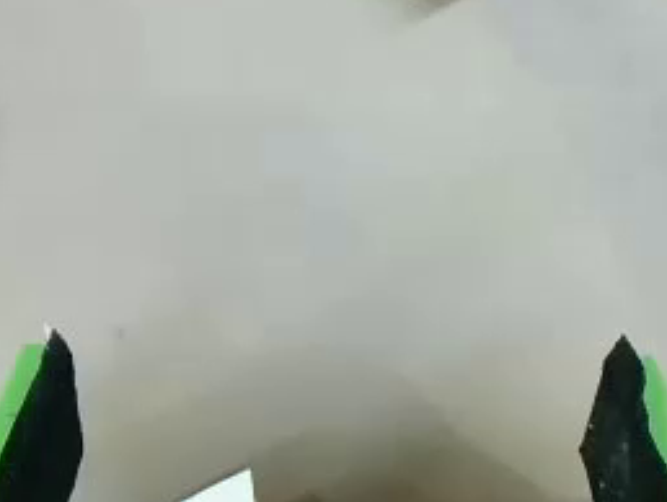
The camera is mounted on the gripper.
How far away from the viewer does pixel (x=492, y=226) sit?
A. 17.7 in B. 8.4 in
B. 8.4 in
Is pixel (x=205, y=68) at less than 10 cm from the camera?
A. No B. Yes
A. No
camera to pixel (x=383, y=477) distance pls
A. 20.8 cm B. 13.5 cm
A. 20.8 cm
